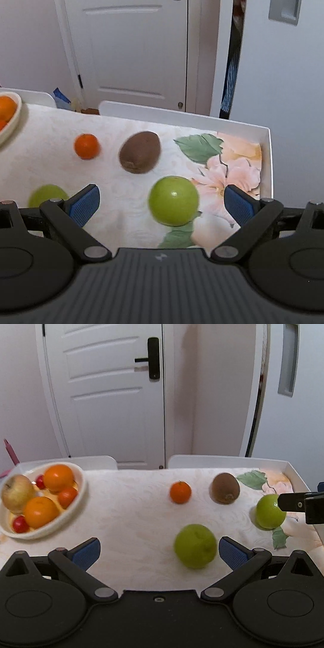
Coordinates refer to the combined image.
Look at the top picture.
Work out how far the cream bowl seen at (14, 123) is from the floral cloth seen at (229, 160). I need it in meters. 0.371 meters.
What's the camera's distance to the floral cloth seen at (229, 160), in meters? 0.293 meters.
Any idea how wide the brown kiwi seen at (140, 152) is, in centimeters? 5.5 centimeters.
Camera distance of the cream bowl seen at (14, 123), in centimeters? 34.6 centimeters.
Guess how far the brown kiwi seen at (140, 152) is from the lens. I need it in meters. 0.275 meters.
